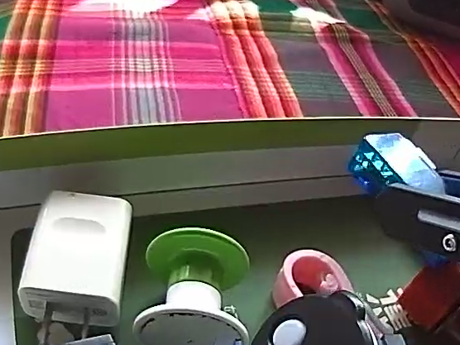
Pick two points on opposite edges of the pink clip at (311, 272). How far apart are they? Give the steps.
Physical span ≈ 2.5 cm
Edge pixels: (274, 281), (341, 266)
Span in the image = sqrt((341 - 274)^2 + (281 - 266)^2) = 69 px
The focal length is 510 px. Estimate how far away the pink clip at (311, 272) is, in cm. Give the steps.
Depth = focal length * physical span / span in the image = 510 * 2.5 / 69 = 18.5 cm
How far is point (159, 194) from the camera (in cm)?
19.8
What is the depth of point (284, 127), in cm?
20.0
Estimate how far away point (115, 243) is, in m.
0.156
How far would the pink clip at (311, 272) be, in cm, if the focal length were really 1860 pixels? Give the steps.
Depth = focal length * physical span / span in the image = 1860 * 2.5 / 69 = 67.4 cm
